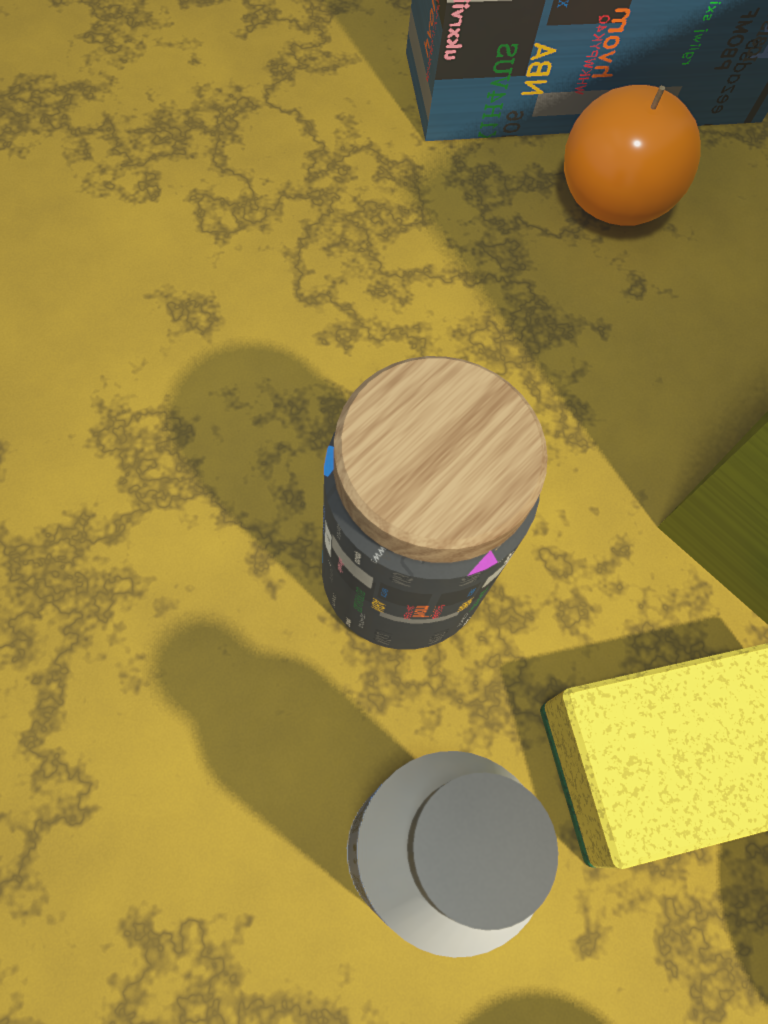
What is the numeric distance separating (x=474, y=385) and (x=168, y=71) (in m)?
0.299

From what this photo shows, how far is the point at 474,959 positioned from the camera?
0.285 meters

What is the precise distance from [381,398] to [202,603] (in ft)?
0.435

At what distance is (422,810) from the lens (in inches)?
6.84

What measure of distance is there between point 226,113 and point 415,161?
0.320 ft

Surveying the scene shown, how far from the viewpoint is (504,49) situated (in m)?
0.378

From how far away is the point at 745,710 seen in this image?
0.949ft

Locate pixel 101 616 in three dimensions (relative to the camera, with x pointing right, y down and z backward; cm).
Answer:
(-10.8, 4.0, -32.0)

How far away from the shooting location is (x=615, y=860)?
0.269 meters

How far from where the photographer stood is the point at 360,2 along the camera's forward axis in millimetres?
456

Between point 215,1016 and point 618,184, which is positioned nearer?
point 215,1016

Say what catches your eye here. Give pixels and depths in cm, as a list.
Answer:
- jar (426, 497): 22.3 cm

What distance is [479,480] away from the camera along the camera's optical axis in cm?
22.6

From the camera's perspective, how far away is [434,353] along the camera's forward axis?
37.5cm

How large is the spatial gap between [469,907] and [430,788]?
3.2cm

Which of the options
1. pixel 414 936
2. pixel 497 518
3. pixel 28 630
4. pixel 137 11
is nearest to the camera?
pixel 414 936

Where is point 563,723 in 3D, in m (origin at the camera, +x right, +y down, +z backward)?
(0.063, 0.074, -0.293)

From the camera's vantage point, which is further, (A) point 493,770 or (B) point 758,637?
(B) point 758,637
